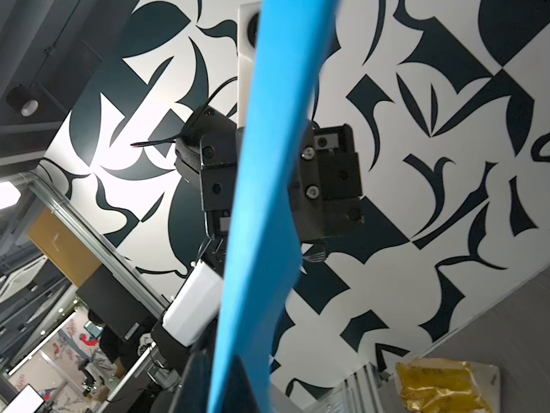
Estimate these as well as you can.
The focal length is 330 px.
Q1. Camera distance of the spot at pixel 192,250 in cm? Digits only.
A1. 80.0

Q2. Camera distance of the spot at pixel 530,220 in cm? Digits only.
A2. 73.9

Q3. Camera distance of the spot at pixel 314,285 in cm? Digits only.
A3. 80.9

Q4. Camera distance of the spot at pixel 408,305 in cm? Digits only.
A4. 80.6

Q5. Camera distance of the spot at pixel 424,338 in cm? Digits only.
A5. 82.3

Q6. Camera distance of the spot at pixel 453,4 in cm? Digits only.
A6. 63.6

